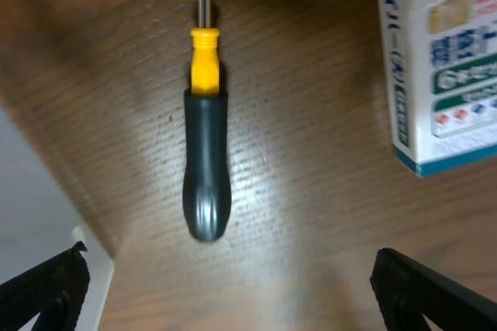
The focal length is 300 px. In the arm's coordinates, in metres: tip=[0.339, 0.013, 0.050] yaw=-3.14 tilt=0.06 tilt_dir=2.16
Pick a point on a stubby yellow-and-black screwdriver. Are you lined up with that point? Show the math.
Stubby yellow-and-black screwdriver: pixel (206, 182)
Going straight down, the gripper lands at: (224, 191)
Error right in the picture ≈ -0.008 m
Error up in the picture ≈ 0.006 m
Picture right, in the arm's axes = (cos(yaw), sin(yaw)) = (cos(-3.14), sin(-3.14)) = (-1.000, -0.002)
Picture up, in the arm's axes = (-sin(yaw), cos(yaw)) = (0.002, -1.000)
Move = error right × picture right + error up × picture up = -0.008 × (-1.000, -0.002) + 0.006 × (0.002, -1.000) = (0.008, -0.006) m
Target = tip + move = (0.339, 0.013) + (0.008, -0.006) = (0.347, 0.007) m
Length of the move = √(0.008² + (-0.006)²) = 0.010 m
Lined up (within 0.02 m)? 0.010 < 0.02, so yes
